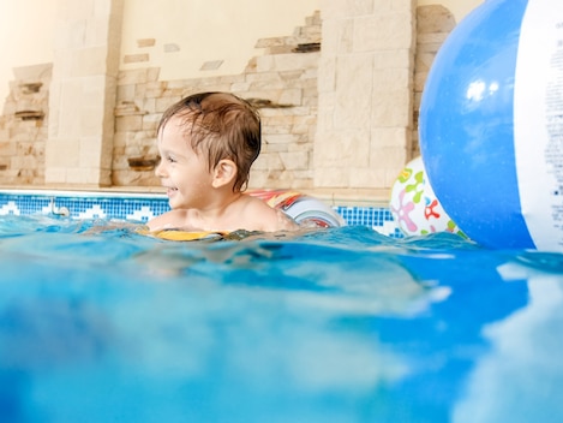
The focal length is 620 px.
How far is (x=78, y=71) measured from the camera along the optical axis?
270 inches

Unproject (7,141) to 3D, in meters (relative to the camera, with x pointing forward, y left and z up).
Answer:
(7.43, 3.32, 0.85)

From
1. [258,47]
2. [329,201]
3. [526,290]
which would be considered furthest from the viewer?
[258,47]

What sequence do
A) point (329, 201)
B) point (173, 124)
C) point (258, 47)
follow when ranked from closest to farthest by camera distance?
1. point (173, 124)
2. point (329, 201)
3. point (258, 47)

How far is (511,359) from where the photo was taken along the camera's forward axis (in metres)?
0.70

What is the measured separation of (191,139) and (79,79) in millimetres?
5076

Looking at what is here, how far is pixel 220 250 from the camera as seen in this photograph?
3.57 feet

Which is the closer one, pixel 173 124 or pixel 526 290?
pixel 526 290

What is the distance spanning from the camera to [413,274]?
94 centimetres

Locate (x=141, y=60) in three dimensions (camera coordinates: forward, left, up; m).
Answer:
(6.81, 1.55, 1.67)

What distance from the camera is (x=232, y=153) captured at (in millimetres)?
2356

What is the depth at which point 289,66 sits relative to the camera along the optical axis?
19.9ft

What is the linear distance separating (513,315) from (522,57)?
2.44 ft

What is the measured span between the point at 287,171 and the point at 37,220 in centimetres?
295

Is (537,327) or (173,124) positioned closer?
(537,327)

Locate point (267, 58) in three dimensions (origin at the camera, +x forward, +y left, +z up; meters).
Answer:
(6.17, 0.14, 1.53)

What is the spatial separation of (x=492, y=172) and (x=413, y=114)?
423 centimetres

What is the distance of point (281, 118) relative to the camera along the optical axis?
20.0 ft

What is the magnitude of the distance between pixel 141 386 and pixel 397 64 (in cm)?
494

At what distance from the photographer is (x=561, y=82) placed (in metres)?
1.24

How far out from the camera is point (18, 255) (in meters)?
0.96

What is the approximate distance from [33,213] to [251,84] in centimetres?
244

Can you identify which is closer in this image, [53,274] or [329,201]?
[53,274]
